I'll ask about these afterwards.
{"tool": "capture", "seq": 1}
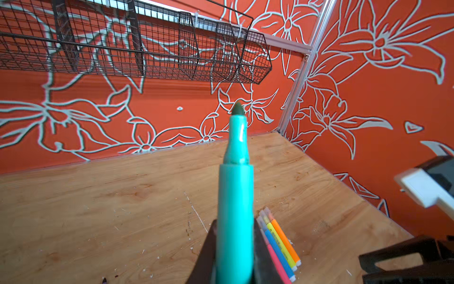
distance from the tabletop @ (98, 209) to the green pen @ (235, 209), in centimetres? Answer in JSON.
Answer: {"answer_cm": 45.1}
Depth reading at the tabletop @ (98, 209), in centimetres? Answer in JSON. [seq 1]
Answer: {"answer_cm": 36.4}
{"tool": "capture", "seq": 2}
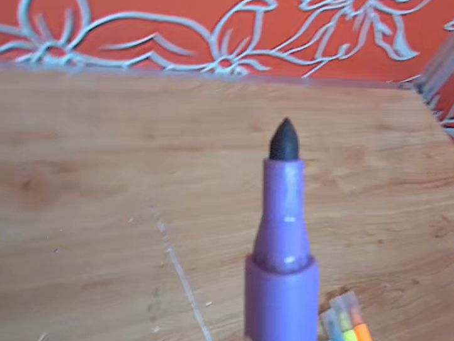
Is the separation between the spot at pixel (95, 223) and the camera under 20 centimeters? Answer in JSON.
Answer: {"answer": false}
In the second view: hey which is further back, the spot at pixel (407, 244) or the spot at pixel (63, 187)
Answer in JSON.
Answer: {"answer": "spot at pixel (407, 244)"}
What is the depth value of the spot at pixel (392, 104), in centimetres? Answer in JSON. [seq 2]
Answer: {"answer_cm": 74.5}
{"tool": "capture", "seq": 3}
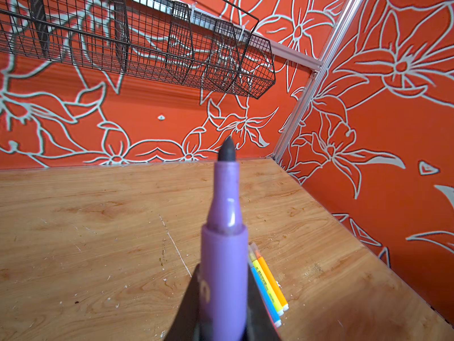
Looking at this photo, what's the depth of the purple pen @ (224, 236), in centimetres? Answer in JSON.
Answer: {"answer_cm": 5.6}
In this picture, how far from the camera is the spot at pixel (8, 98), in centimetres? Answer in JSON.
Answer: {"answer_cm": 36.5}
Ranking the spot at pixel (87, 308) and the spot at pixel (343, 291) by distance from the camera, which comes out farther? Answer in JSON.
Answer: {"answer": "spot at pixel (343, 291)"}
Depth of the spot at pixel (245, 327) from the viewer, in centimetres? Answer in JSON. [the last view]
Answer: {"answer_cm": 6.6}
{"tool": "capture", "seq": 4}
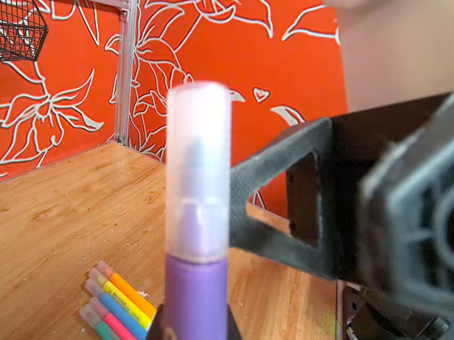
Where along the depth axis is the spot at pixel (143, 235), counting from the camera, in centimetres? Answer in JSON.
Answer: {"answer_cm": 50.1}
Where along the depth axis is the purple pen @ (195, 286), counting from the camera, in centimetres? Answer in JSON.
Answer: {"answer_cm": 5.3}
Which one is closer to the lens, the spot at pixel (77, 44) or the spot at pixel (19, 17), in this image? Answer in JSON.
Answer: {"answer": "spot at pixel (19, 17)"}
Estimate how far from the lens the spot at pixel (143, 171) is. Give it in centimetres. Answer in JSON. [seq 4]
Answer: {"answer_cm": 70.3}
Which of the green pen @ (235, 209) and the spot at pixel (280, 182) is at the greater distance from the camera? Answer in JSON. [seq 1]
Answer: {"answer": "spot at pixel (280, 182)"}
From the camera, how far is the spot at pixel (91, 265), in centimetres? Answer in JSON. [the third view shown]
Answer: {"answer_cm": 32.6}
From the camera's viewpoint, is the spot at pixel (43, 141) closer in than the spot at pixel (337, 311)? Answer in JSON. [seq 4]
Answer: {"answer": false}
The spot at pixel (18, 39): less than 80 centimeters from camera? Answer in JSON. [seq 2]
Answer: {"answer": true}
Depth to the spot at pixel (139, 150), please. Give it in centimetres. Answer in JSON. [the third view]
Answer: {"answer_cm": 58.0}
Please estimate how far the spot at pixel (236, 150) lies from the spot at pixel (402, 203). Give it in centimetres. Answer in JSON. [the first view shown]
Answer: {"answer_cm": 78.8}
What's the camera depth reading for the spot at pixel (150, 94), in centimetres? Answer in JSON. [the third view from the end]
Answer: {"answer_cm": 56.1}
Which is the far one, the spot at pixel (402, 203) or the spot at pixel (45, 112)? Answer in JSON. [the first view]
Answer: {"answer": "spot at pixel (402, 203)"}
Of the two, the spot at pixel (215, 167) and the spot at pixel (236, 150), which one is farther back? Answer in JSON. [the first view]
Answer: {"answer": "spot at pixel (215, 167)"}
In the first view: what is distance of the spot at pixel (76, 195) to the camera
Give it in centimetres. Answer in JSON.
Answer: {"answer_cm": 38.0}
